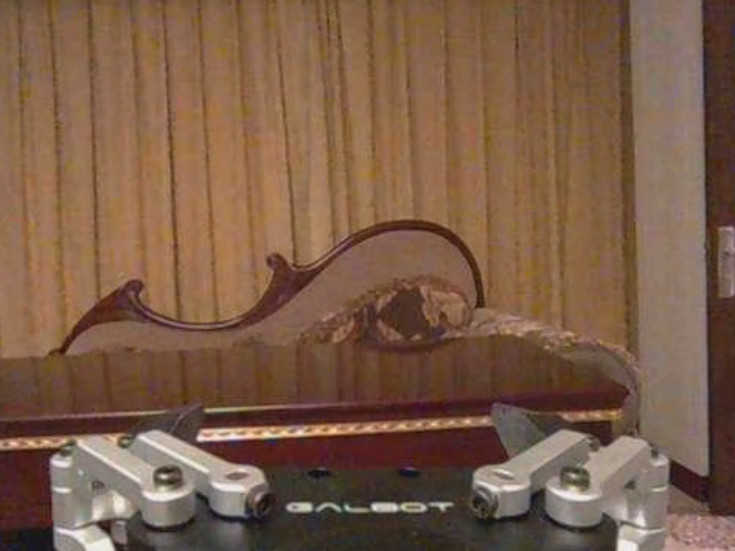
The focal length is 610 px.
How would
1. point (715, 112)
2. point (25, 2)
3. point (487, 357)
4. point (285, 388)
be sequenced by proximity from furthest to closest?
point (25, 2)
point (715, 112)
point (487, 357)
point (285, 388)

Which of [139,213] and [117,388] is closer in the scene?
[117,388]

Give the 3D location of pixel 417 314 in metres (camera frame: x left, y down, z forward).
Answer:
(-0.169, 0.136, 2.140)

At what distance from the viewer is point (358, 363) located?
3.317 ft

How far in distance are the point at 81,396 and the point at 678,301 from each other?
221.8 centimetres

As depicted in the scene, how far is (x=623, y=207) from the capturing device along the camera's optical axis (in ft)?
10.124

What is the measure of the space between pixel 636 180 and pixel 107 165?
7.746ft

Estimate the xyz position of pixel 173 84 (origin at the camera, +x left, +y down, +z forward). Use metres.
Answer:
(0.914, -0.900, 2.787)

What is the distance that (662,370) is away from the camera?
2523 mm

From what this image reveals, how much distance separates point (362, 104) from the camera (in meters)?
2.899

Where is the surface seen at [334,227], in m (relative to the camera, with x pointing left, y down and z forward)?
(0.159, -0.229, 2.892)

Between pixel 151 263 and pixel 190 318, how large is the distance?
12.79 inches

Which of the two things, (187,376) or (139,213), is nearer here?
(187,376)

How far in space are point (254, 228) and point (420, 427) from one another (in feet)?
7.242

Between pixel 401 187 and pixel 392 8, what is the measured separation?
854mm

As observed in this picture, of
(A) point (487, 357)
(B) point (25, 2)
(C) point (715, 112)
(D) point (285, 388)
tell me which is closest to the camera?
(D) point (285, 388)

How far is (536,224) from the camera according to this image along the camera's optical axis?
3042mm

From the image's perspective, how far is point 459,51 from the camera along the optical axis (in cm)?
295.9

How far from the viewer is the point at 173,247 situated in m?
2.832

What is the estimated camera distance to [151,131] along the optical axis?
278.4 cm

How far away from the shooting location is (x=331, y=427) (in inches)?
30.98

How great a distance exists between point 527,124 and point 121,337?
2.107 meters

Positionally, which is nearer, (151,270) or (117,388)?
(117,388)
